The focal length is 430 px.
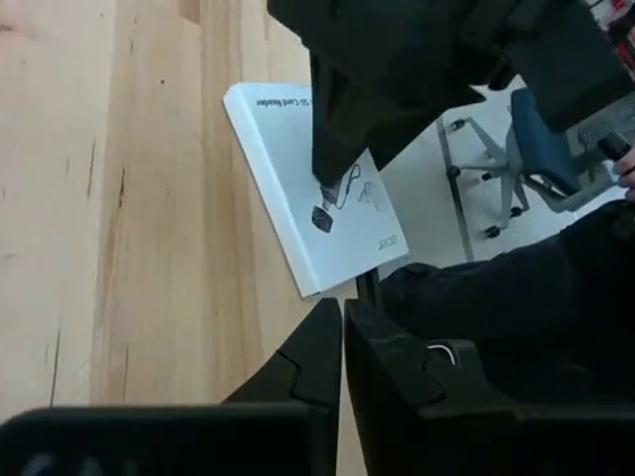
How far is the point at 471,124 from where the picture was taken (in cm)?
233.4

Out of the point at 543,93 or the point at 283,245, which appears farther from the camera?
the point at 283,245

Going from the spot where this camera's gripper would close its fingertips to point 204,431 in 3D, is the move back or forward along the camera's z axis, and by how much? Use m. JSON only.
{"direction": "back", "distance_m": 0.075}

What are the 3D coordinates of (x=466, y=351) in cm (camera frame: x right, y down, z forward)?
(7.1, 5.4, 20.7)

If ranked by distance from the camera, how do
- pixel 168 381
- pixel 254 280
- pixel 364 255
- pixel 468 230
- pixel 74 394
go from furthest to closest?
pixel 468 230 → pixel 364 255 → pixel 254 280 → pixel 168 381 → pixel 74 394

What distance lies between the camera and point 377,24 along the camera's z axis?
13.5 centimetres

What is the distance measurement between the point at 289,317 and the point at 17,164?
0.130m

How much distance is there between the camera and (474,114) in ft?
7.994

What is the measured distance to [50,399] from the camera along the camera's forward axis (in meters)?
0.136

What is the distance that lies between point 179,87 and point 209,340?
4.87 inches

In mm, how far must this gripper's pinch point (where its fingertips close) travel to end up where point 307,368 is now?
42

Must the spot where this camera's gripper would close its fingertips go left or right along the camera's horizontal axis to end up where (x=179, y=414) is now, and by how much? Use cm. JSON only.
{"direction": "left", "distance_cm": 1.8}

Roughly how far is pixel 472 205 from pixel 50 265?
2.212 metres

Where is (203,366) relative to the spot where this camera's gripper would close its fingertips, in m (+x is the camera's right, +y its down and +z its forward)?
(-0.053, 0.033, 0.064)

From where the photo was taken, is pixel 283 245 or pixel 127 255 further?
pixel 283 245

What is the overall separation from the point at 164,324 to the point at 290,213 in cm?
8.3

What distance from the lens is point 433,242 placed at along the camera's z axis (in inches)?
72.22

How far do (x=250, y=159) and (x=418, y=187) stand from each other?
1.747m

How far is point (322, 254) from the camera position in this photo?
22.1 cm

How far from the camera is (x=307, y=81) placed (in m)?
0.279

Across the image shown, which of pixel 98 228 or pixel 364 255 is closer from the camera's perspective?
pixel 98 228

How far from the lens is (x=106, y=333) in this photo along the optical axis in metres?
0.153

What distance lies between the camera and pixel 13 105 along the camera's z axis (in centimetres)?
15.7

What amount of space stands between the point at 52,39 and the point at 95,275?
4.04 inches

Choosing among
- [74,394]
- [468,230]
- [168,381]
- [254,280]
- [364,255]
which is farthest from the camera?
[468,230]

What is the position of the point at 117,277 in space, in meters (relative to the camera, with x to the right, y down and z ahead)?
(-0.077, 0.015, 0.162)

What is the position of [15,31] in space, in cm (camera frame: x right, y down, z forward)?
(-12.0, -8.2, 16.6)
